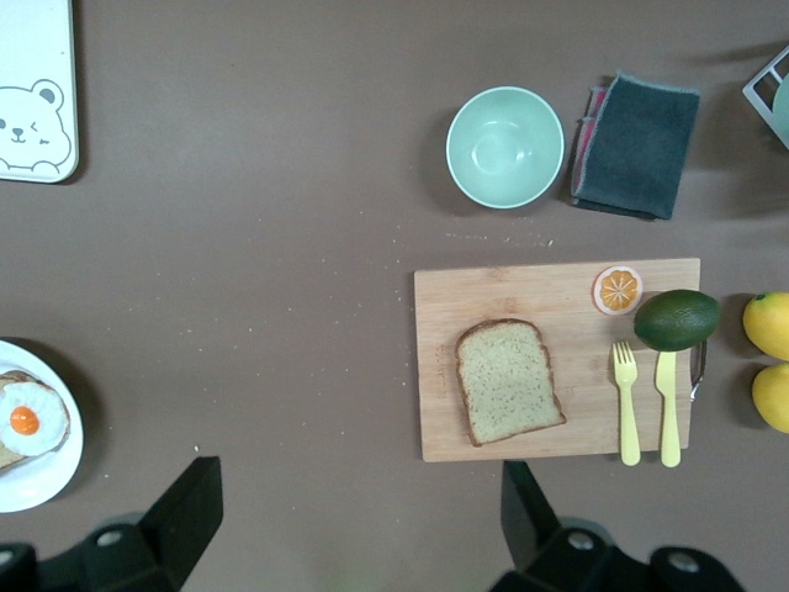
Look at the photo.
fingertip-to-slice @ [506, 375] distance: 0.41 metres
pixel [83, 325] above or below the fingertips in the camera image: Above
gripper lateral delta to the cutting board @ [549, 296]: Right by 0.19 metres
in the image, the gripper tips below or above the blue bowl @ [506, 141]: Below
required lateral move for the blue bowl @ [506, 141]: Right
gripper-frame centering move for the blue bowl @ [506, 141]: Right by 0.13 metres, then up by 0.19 metres
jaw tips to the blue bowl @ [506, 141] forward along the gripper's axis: 0.38 metres
